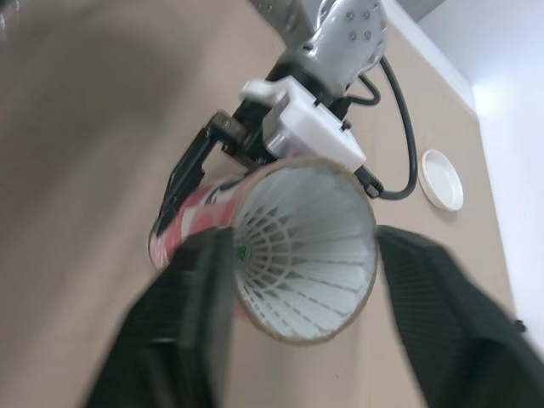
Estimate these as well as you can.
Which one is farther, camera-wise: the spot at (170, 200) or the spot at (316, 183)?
spot at (170, 200)
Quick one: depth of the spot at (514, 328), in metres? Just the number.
0.062
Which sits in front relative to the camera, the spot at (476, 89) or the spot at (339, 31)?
spot at (339, 31)
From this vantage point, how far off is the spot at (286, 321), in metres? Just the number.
0.124
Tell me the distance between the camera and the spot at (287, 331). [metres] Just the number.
0.119
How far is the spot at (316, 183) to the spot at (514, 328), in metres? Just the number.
0.080
